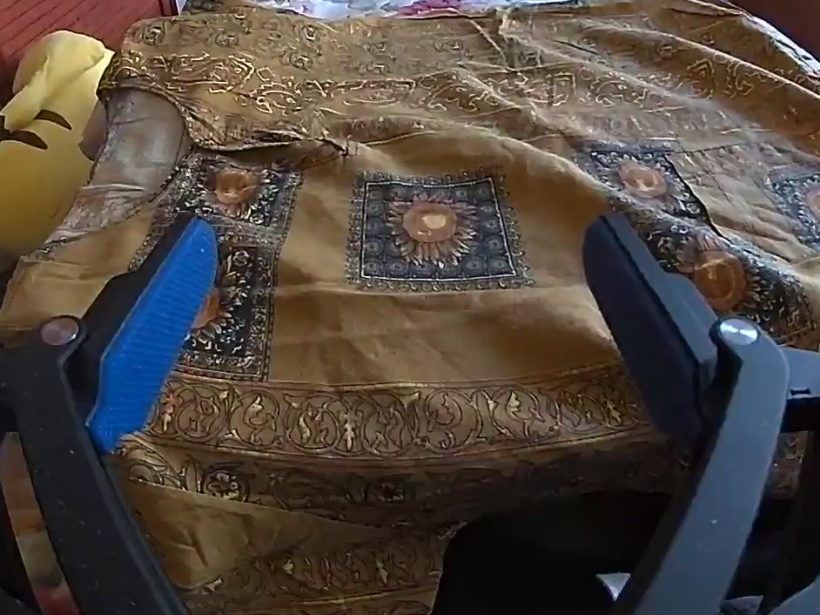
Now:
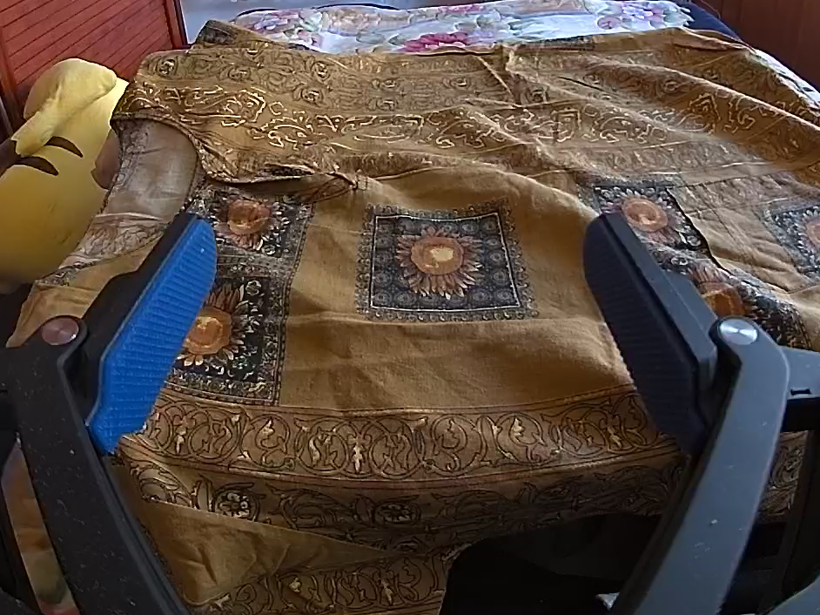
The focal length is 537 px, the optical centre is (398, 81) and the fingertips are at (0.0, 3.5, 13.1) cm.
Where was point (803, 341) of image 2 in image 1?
[806, 313]
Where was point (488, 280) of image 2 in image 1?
[483, 247]
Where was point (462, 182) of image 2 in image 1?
[455, 147]
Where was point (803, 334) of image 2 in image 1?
[805, 306]
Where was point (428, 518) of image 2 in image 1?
[423, 497]
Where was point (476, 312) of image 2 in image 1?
[470, 281]
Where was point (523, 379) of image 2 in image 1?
[519, 351]
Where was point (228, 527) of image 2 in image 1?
[217, 509]
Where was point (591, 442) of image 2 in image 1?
[590, 418]
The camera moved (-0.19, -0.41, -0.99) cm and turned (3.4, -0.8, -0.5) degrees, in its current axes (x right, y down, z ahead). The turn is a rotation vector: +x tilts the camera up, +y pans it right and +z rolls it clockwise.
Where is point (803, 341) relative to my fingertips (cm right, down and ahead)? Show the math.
Match in image 1: (806, 313)
Lens distortion: too large to triangulate
Depth ≈ 19.5 cm
Right of the camera ≈ 21.3 cm
Down from the camera ≈ 13.6 cm
From the fingertips = (right, down, depth) − fingertips = (21.3, 13.6, 19.5) − (0.0, 3.5, 13.1) = (21.3, 10.1, 6.4) cm
Would the fingertips close on that exact spot? no
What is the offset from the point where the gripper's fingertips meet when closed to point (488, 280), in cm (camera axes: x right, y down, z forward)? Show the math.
Match in image 1: (483, 247)
Lens distortion: small
Corrected for the turn = (483, 247) rotated by (-3.4, 0.8, 0.5) degrees = (491, 284)
Shift in y = 284 − 280 = 4 px, too small to triangulate
Depth ≈ 28.4 cm
Right of the camera ≈ 5.1 cm
Down from the camera ≈ 11.2 cm
From the fingertips = (right, down, depth) − fingertips = (5.1, 11.2, 28.4) − (0.0, 3.5, 13.1) = (5.1, 7.7, 15.3) cm
Would the fingertips close on that exact spot? no
